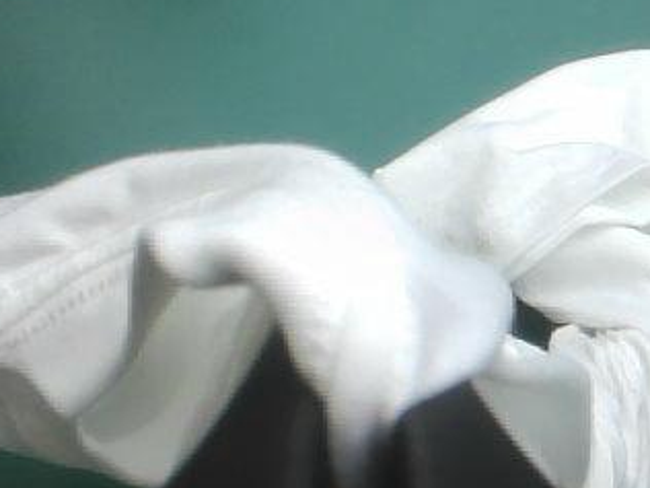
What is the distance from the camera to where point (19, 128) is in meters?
0.467

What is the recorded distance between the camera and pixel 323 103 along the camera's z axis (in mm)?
475

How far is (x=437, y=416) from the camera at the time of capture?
0.093m

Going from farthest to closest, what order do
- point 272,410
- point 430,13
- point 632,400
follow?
point 430,13, point 632,400, point 272,410

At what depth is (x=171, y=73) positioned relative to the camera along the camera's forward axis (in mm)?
479

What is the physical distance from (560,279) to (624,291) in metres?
0.024

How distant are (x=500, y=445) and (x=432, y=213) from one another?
338mm

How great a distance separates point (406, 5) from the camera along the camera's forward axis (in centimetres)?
49.7

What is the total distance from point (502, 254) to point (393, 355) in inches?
11.89

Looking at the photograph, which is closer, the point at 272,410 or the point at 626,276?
the point at 272,410

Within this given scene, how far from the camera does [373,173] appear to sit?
0.456m

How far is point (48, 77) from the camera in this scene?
18.77 inches

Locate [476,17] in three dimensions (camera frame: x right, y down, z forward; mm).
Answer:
(75, -112, 495)

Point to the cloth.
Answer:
[321,268]

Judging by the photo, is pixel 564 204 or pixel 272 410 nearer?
pixel 272 410

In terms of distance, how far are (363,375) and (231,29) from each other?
41.0 centimetres

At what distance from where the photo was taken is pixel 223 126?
1.540 ft

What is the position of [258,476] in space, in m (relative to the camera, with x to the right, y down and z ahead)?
(-0.005, 0.018, 0.084)
